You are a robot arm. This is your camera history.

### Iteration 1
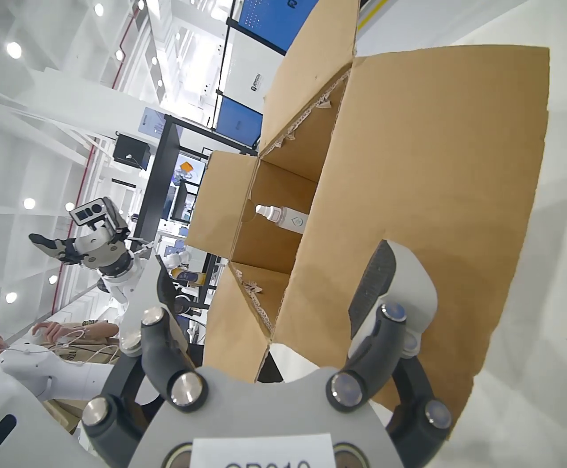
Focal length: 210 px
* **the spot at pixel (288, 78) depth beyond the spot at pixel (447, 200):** 17.2cm
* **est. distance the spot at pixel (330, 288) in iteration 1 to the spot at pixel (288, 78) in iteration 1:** 30.2cm
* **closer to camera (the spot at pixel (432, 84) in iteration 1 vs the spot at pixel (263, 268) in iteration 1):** The spot at pixel (432, 84) in iteration 1

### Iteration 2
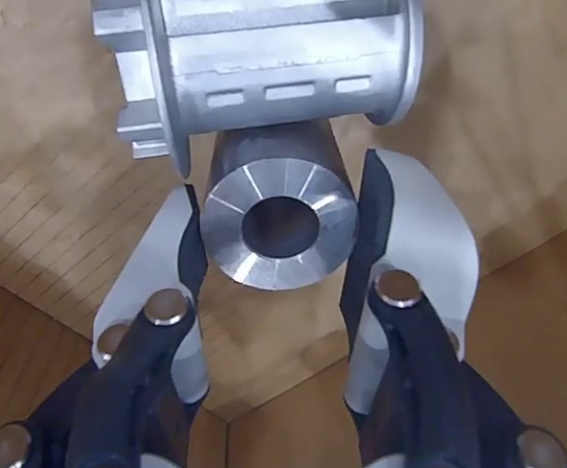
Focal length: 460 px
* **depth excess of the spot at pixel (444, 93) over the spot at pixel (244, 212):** 5.7cm
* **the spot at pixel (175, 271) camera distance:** 9.4cm
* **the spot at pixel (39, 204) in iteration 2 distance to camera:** 16.7cm

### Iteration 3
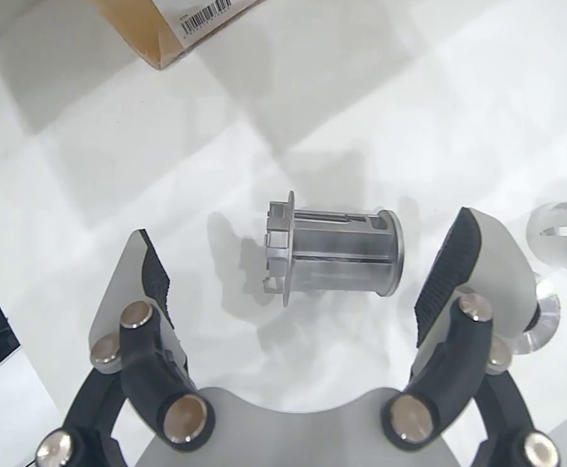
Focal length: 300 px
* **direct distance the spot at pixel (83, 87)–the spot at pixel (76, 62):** 1.9cm
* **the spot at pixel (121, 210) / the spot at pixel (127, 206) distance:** 0.5cm
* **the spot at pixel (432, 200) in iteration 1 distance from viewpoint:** 13.2cm
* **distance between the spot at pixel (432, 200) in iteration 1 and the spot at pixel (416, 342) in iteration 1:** 9.7cm
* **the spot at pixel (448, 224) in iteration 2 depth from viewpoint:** 9.5cm
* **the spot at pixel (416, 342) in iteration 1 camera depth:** 7.6cm
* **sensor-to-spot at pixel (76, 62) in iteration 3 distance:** 20.1cm
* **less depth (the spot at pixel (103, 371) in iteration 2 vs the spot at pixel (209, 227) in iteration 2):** The spot at pixel (103, 371) in iteration 2
